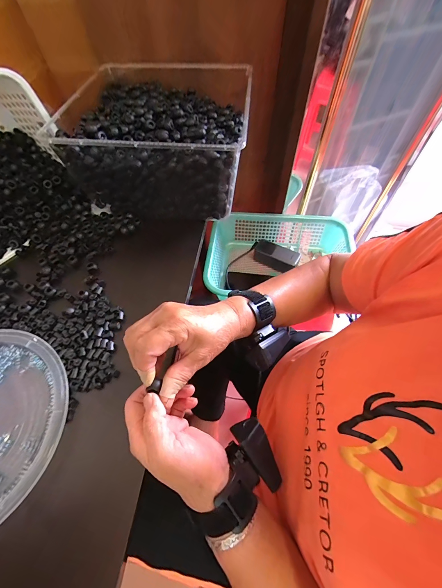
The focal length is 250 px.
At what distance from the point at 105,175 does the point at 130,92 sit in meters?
0.231

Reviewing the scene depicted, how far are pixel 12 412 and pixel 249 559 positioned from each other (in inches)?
11.92

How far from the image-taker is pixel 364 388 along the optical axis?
0.206 meters

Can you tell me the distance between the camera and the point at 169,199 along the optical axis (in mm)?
434

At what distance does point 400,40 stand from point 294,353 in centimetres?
65.6

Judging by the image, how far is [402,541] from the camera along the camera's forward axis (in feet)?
0.483

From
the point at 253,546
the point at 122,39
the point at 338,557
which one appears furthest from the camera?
the point at 122,39

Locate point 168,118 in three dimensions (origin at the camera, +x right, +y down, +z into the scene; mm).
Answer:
(-87, -291, 431)

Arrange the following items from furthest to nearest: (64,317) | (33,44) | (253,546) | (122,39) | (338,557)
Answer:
(33,44)
(122,39)
(64,317)
(253,546)
(338,557)

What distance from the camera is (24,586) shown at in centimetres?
27.6

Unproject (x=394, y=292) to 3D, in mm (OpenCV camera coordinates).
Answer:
(159, 0, 228)

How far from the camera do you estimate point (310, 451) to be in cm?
22.5

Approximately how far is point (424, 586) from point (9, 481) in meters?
0.361

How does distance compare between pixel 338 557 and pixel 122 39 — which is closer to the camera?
pixel 338 557

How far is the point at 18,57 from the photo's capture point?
2.293ft

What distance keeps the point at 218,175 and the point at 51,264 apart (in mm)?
307

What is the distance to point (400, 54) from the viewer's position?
0.569m

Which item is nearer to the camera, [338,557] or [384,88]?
[338,557]

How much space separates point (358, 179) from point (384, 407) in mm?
1710

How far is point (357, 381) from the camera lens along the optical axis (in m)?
0.212

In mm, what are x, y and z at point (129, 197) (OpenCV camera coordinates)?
(-162, -169, 454)

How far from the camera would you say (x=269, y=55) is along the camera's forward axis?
1.819ft
